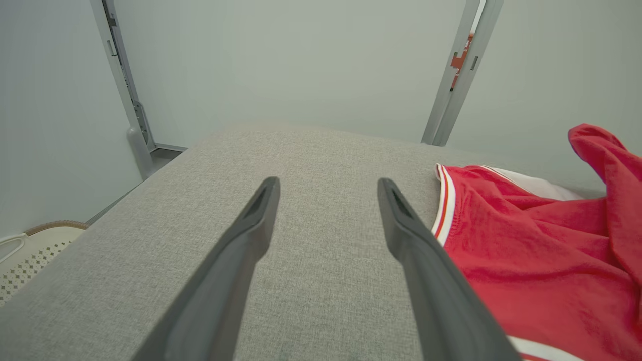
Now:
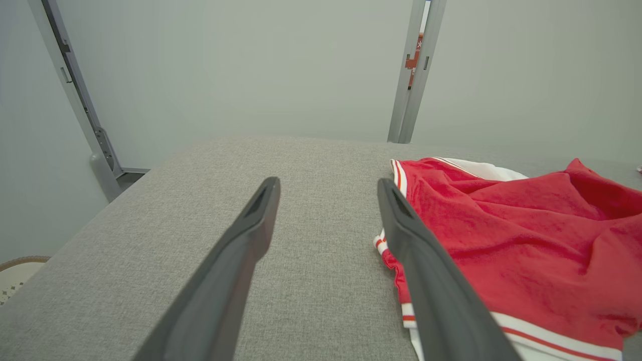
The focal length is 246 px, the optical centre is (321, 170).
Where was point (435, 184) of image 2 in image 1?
[488, 197]
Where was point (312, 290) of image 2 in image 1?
[351, 296]
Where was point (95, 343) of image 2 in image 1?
[129, 323]
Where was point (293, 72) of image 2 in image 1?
[331, 63]
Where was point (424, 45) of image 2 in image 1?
[473, 45]
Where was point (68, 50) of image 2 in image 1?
[114, 24]
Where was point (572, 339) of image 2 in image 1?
out of view
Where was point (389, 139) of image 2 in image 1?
[423, 140]
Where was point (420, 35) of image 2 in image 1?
[470, 35]
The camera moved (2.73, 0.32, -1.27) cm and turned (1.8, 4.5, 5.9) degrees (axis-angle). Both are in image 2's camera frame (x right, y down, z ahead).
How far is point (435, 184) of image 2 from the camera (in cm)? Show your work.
In image 1: (488, 197)
Lens distortion: small
Corrected for the turn = (488, 197) rotated by (-1.8, -4.5, -5.9) degrees = (464, 188)
Disparity in x = 464 - 435 = 29 px
Pixels from centre = 464 - 321 = 143 px
Depth = (focal length · move right - pixels from centre · move ahead) / disparity = (246 · 2.73 - 143 · (-1.27)) / 29 = (671.58 - (-181.61)) / 29 = 853.19 / 29 = 29.4 cm
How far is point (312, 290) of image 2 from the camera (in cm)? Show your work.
In image 1: (351, 296)
Lens distortion: small
Corrected for the turn = (351, 296) rotated by (-1.8, -4.5, -5.9) degrees = (345, 302)
Disparity in x = 345 - 312 = 33 px
Pixels from centre = 345 - 321 = 24 px
Depth = (focal length · move right - pixels from centre · move ahead) / disparity = (246 · 2.73 - 24 · (-1.27)) / 33 = (671.58 - (-30.48)) / 33 = 702.06 / 33 = 21.3 cm
